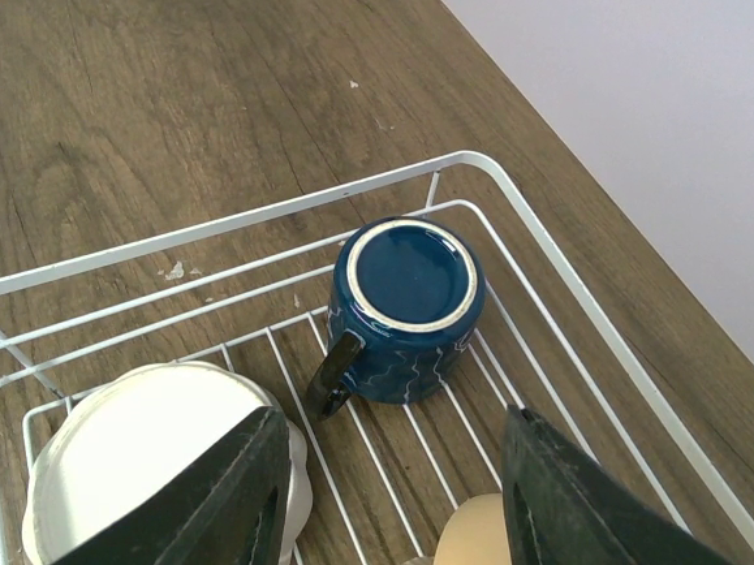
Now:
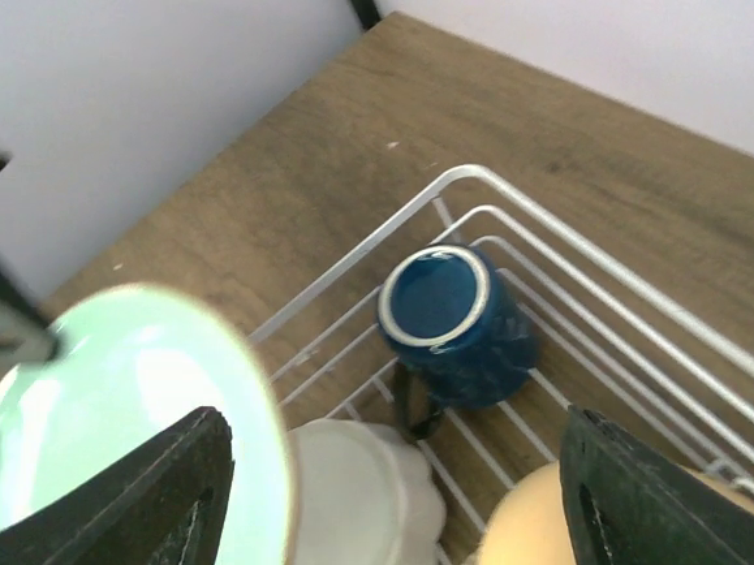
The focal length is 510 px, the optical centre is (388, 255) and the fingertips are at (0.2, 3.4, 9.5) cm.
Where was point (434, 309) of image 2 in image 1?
[406, 290]
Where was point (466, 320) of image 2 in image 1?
[443, 319]
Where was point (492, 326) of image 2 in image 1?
[459, 333]
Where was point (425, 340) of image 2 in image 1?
[387, 319]
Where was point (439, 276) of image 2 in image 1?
[423, 258]
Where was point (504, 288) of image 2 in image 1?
[482, 298]
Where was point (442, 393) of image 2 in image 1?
[357, 376]
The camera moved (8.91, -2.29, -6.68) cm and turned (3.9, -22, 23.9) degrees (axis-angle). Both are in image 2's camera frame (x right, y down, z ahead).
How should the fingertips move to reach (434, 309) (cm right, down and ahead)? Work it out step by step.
Match in image 1: (406, 290)
Lens distortion: small
Corrected for the turn = (406, 290) rotated by (-3.9, 22, -23.9) degrees = (632, 275)
Disparity in x = 632 − 434 = 198 px
Pixels from centre = 632 − 388 = 244 px
Depth = (focal length × move right − pixels from centre × move ahead) / disparity = (510 × 8.91 − 244 × (-6.68)) / 198 = (4544.1 − (-1629.92)) / 198 = 6174.02 / 198 = 31.2 cm
Right of the camera = (x − centre x) × depth / focal length = (434 − 388) × 31.2 / 510 = 2.8 cm
Down from the camera = (y − centre y) × depth / focal length = (309 − 255) × 31.2 / 510 = 3.3 cm
Offset = (right, down, depth) − fingertips = (2.8, 3.3, 31.2) − (0.2, 3.4, 9.5) = (2.6, -0.1, 21.7) cm
Between the fingers? no
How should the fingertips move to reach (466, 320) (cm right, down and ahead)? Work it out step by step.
Match in image 1: (443, 319)
Lens distortion: small
Corrected for the turn = (443, 319) rotated by (-3.9, 22, -23.9) degrees = (690, 288)
Disparity in x = 690 − 466 = 224 px
Pixels from centre = 690 − 388 = 302 px
Depth = (focal length × move right − pixels from centre × move ahead) / disparity = (510 × 8.91 − 302 × (-6.68)) / 224 = (4544.1 − (-2017.36)) / 224 = 6561.46 / 224 = 29.3 cm
Right of the camera = (x − centre x) × depth / focal length = (466 − 388) × 29.3 / 510 = 4.5 cm
Down from the camera = (y − centre y) × depth / focal length = (320 − 255) × 29.3 / 510 = 3.7 cm
Offset = (right, down, depth) − fingertips = (4.5, 3.7, 29.3) − (0.2, 3.4, 9.5) = (4.3, 0.3, 19.8) cm
Between the fingers? no
